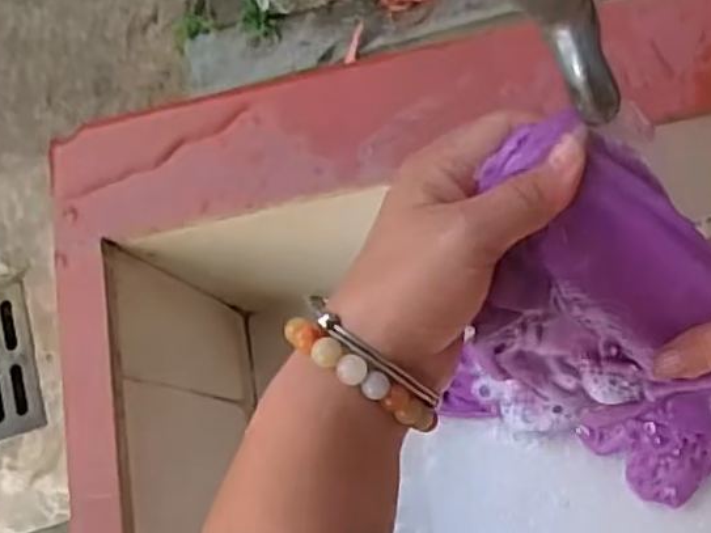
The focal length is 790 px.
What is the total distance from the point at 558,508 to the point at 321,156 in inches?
12.06

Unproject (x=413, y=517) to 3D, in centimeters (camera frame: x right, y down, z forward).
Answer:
(4.5, 19.6, 60.2)

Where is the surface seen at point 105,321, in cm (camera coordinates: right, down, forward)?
(-15.1, 3.8, 53.4)

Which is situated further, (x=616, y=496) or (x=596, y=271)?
(x=616, y=496)

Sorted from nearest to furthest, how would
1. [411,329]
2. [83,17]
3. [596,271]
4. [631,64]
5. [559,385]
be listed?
[411,329]
[596,271]
[631,64]
[559,385]
[83,17]

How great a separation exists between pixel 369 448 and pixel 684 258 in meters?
0.144

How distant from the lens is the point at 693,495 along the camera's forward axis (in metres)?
0.531

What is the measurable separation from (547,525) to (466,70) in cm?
33.0

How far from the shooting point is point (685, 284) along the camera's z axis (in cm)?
31.2

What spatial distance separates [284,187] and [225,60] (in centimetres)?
107.0

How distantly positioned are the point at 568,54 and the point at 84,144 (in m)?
0.392

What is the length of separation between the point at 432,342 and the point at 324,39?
50.32 inches

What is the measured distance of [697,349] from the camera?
324mm

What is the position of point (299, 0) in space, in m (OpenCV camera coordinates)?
(-0.079, -0.442, 1.493)

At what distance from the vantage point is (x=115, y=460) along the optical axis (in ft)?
1.662

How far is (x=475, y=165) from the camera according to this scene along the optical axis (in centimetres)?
29.9

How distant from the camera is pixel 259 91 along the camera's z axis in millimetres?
549

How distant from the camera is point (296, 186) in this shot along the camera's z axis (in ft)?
1.712

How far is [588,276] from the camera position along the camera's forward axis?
0.307 metres

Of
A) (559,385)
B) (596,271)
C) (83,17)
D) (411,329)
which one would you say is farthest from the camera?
(83,17)

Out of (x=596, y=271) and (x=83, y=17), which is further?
(x=83, y=17)

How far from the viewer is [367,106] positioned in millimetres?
513

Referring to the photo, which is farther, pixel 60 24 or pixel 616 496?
pixel 60 24
